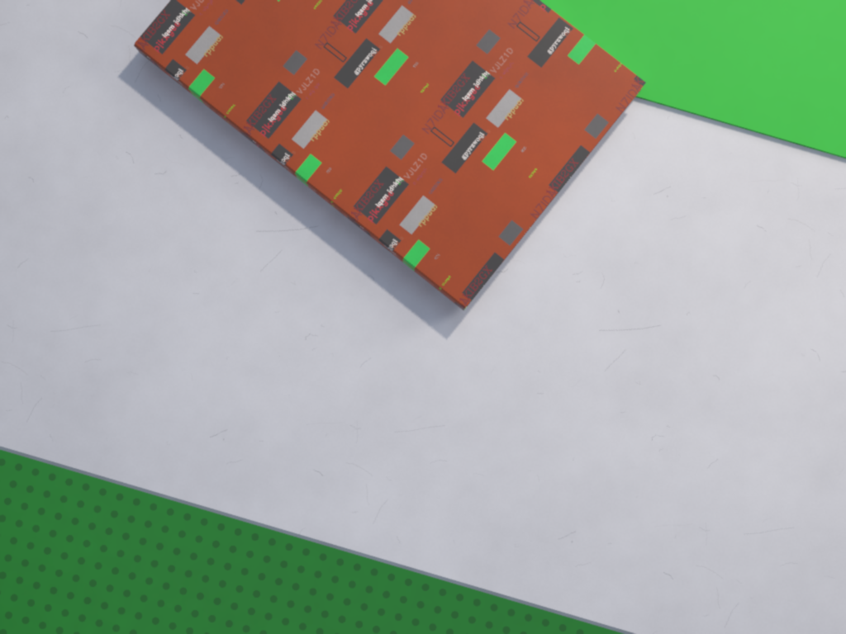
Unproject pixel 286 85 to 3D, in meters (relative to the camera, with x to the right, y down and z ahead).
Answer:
(-0.070, -0.118, 0.533)

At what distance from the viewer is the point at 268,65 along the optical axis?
0.534m

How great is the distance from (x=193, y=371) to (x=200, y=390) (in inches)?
0.41

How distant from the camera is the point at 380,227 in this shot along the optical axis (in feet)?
1.731

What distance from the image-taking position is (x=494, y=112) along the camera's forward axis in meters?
0.532

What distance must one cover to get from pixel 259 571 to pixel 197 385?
64.7 centimetres

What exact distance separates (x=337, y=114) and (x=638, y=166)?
0.158 meters

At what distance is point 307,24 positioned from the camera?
53.6 centimetres

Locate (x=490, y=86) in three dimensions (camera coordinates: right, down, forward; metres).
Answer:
(0.034, -0.118, 0.533)

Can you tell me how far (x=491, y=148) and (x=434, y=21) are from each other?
0.072 m

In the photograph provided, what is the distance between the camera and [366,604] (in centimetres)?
113.1

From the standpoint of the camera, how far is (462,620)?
112.9 centimetres

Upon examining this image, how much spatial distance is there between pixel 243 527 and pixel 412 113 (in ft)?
2.349

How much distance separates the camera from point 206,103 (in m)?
0.534

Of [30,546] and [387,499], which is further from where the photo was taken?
[30,546]

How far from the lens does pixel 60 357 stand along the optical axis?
538 mm

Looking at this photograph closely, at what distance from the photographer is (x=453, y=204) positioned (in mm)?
529

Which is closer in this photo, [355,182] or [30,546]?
[355,182]

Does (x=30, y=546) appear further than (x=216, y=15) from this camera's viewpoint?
Yes

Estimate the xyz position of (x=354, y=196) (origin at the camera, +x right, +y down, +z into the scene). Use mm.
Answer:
(-34, -61, 529)

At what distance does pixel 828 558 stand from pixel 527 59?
296mm
